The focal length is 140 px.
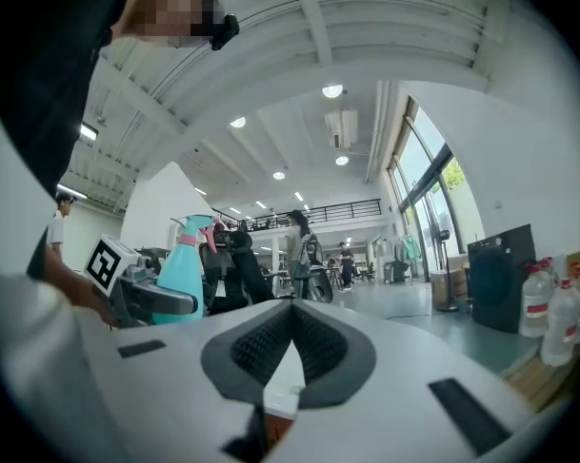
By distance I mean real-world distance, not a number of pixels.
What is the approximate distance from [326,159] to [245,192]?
167.09 inches

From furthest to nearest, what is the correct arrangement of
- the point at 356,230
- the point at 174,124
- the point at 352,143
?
1. the point at 356,230
2. the point at 352,143
3. the point at 174,124

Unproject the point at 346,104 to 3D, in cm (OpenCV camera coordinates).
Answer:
(173.7, -397.4, 340.5)

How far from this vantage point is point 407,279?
4.02 metres

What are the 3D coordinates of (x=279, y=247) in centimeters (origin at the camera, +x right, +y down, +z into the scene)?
(-48.0, 74.7, 658.2)

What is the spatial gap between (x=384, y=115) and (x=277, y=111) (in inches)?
130.01

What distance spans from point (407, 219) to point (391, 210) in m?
0.67

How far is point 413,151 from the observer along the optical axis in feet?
9.55

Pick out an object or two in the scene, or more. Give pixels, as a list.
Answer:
- bottle [184,271]

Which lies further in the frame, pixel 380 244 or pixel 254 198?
pixel 254 198

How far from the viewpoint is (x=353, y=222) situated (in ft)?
19.01

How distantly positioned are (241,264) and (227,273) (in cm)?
45.0

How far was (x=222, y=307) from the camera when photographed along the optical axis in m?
1.27

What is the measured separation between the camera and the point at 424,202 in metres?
2.95

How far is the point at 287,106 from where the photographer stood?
3669 mm

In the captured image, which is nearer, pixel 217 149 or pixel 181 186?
pixel 181 186

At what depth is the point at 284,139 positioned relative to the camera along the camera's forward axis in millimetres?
4985

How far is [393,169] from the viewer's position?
14.787ft
